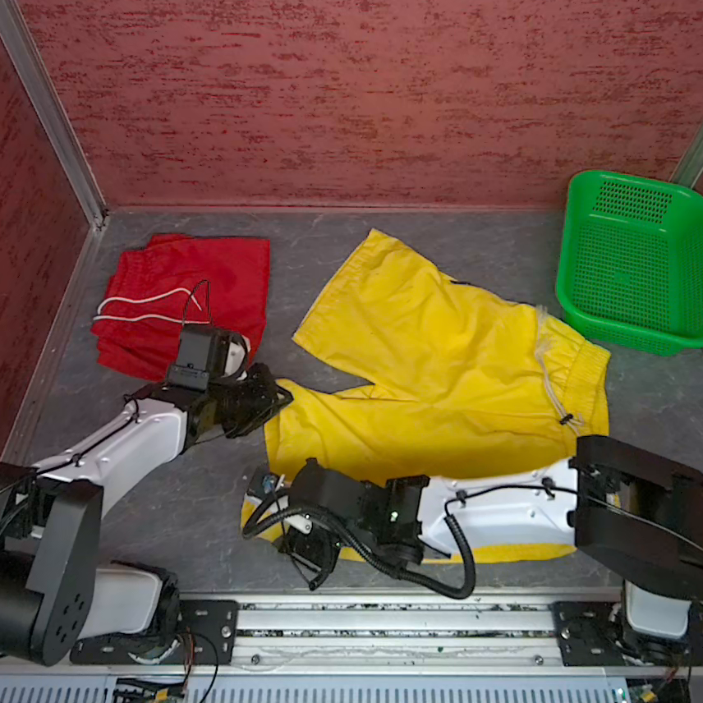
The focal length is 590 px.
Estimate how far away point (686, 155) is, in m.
1.150
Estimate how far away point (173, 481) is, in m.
0.876
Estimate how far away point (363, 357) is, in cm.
101.2
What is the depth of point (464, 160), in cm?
116.7
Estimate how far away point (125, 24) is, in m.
0.960
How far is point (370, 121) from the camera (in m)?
1.093
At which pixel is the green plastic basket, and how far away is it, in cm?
(640, 268), 113.7 cm
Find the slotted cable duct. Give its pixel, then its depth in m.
(221, 698), 0.713 m
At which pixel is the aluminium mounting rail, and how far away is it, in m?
(332, 640), 0.759 m
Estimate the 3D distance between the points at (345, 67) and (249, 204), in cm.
39.5
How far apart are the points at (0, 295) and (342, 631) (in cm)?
71.4
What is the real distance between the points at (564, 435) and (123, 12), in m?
0.958
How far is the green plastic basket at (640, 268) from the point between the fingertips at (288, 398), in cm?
71.6
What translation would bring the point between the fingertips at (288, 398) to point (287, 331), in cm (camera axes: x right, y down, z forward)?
-1.6, -8.8, 12.8
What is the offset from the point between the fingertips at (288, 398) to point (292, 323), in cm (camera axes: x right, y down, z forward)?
-1.0, -9.9, 15.5
